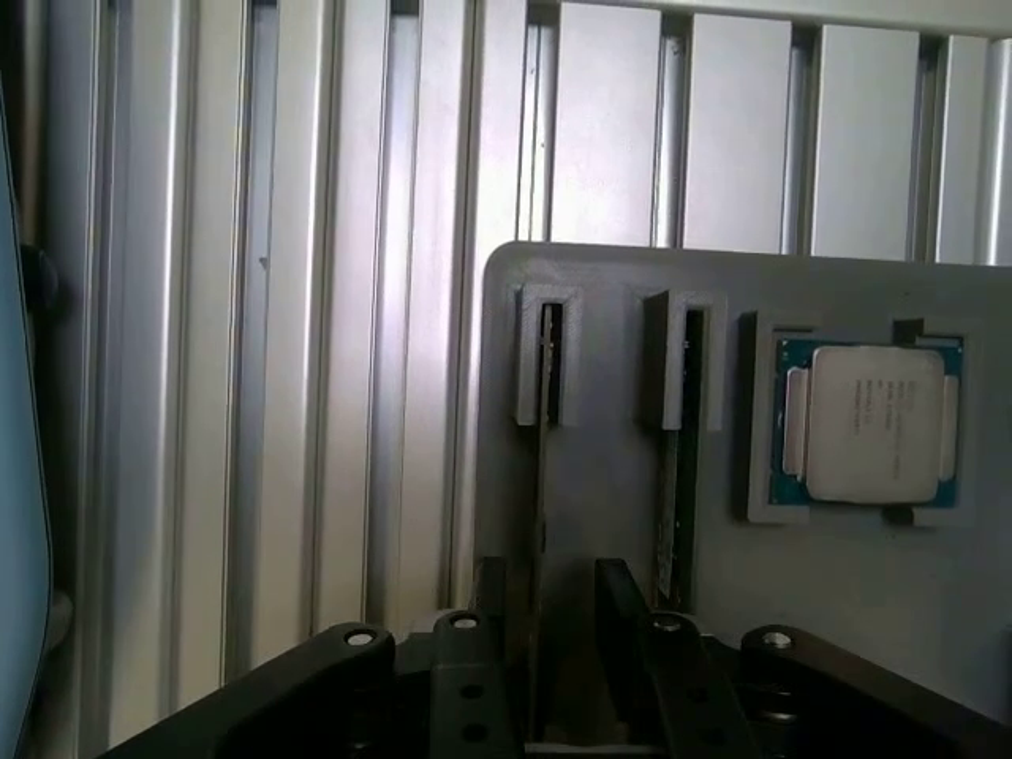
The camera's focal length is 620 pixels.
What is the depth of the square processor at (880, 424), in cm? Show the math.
Real span ≈ 5.0 cm
Edges: (777, 421), (956, 427)
Span in the image = √((956 − 777)² + (427 − 421)²) = 179 px
Depth = focal length × real span ÷ span in the image = 620 × 5.0 ÷ 179 = 17.3 cm
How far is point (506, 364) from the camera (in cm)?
17.6
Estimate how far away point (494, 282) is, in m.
0.176
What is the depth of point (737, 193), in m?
0.186
